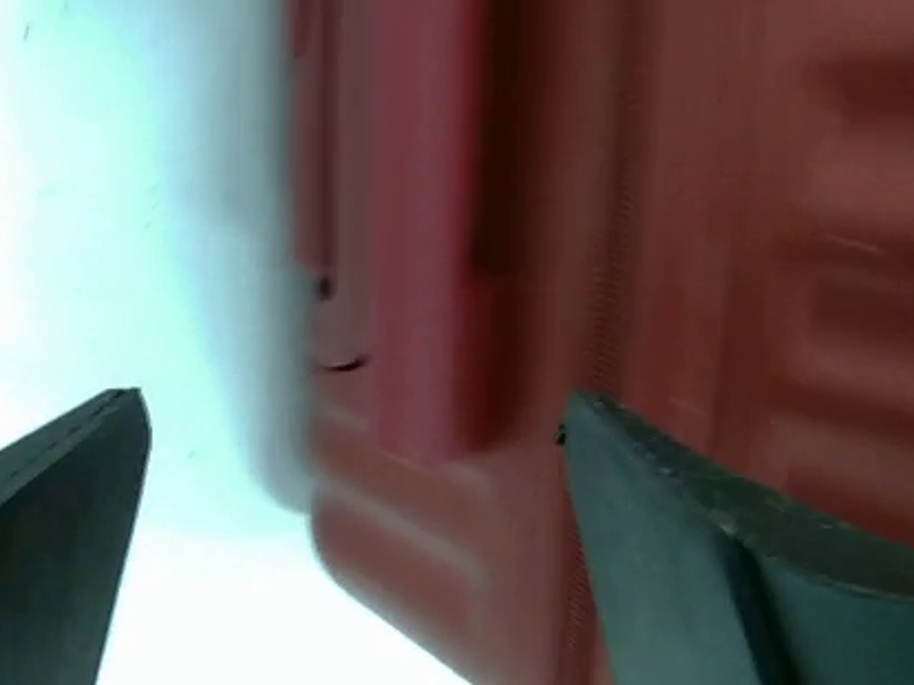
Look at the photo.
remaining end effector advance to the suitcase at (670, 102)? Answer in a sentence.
It's 5.6cm.
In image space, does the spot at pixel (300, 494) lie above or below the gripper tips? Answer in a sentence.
The spot at pixel (300, 494) appears below the gripper tips in the picture.
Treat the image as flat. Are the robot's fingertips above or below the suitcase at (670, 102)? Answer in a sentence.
The robot's fingertips appear below the suitcase at (670, 102) in the image.
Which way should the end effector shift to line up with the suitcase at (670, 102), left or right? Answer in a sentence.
That's right.
